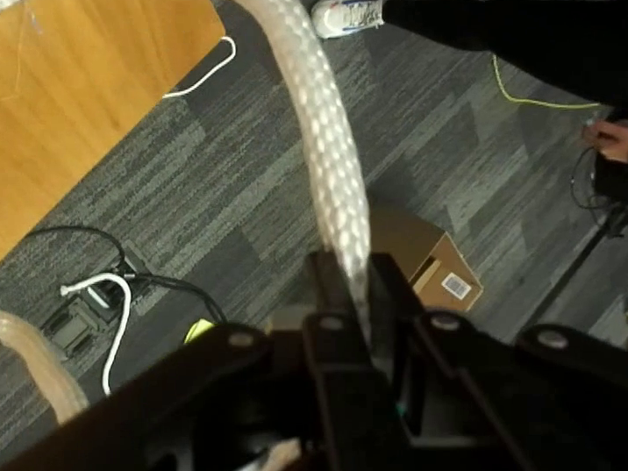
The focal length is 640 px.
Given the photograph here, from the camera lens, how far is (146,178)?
1.40 metres

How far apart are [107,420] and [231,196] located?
4.894ft

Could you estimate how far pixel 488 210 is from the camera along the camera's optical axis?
2477mm

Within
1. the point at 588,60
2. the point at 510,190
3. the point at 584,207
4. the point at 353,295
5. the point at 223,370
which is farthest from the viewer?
the point at 584,207

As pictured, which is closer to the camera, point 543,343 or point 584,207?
point 543,343

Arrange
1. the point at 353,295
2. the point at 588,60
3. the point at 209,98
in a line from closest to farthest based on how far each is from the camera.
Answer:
1. the point at 353,295
2. the point at 588,60
3. the point at 209,98

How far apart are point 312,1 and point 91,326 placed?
934 millimetres

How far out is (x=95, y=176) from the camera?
1317mm

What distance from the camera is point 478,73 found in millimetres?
2101

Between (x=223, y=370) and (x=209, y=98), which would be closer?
(x=223, y=370)

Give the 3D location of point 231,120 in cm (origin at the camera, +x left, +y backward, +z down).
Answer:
(19.3, -148.0, -26.9)

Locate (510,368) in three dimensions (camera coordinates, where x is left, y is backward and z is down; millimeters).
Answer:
(-32, -112, 22)

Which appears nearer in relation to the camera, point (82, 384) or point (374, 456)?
point (374, 456)

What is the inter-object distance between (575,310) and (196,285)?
242.9 cm

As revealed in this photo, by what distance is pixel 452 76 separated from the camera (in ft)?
6.62

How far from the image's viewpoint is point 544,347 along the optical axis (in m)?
0.13

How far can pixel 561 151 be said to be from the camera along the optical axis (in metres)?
2.69

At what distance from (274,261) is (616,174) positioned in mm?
1815

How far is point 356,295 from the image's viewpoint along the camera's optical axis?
0.16 metres

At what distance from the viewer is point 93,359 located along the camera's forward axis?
59.52 inches

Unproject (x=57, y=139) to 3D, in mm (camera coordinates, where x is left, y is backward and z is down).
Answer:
(143, -342, -53)

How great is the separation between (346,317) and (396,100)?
1813 millimetres
